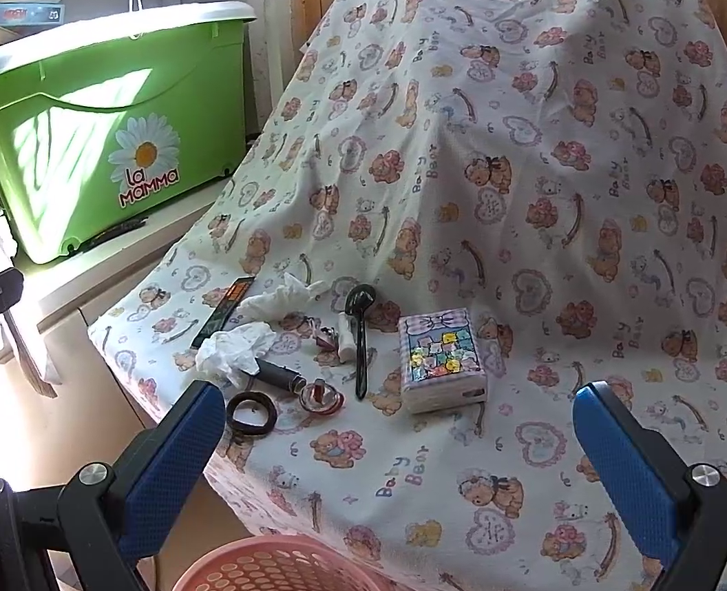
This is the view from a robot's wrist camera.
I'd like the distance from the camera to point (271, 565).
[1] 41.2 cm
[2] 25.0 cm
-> [1]
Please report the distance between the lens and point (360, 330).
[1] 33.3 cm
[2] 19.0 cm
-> [1]
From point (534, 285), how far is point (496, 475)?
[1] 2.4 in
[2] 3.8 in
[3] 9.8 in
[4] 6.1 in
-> [4]
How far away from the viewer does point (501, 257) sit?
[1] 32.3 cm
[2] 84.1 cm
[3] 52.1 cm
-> [1]
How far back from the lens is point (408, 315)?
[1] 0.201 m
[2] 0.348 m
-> [2]
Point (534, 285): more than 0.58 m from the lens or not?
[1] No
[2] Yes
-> [1]
